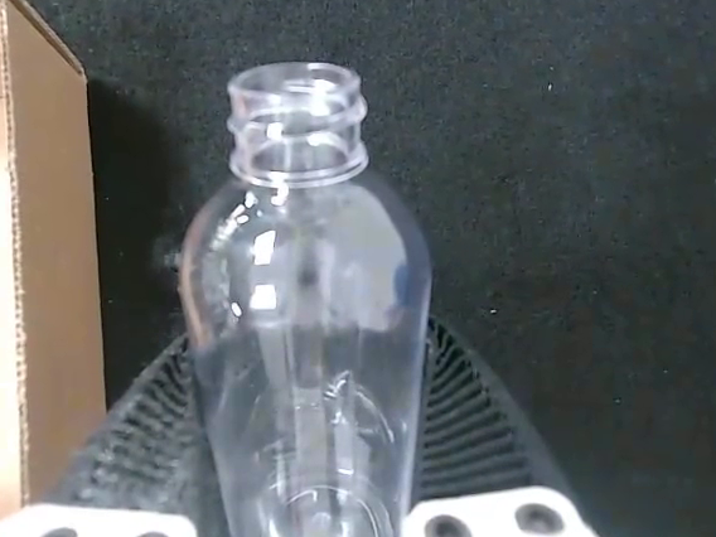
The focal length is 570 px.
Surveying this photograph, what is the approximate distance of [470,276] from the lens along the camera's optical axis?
18.4 cm

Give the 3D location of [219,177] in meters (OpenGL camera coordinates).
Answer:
(-0.046, 0.030, -0.188)

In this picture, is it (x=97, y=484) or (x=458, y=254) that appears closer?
(x=97, y=484)

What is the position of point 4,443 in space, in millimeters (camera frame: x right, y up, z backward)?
(-109, -54, -174)

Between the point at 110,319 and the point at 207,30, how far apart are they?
0.105 meters

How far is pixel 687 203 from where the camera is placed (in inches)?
7.37

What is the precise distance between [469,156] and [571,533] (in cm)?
13.5

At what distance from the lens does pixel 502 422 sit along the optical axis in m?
0.096

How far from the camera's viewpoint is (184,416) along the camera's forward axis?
0.100 meters

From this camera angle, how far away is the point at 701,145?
190mm

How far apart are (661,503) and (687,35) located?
6.01 inches

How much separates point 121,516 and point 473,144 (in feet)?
0.503

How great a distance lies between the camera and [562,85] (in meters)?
0.195

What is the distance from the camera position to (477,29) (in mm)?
198

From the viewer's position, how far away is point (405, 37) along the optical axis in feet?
0.650

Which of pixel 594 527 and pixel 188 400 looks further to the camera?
pixel 594 527

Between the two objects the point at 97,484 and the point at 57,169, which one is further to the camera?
the point at 57,169
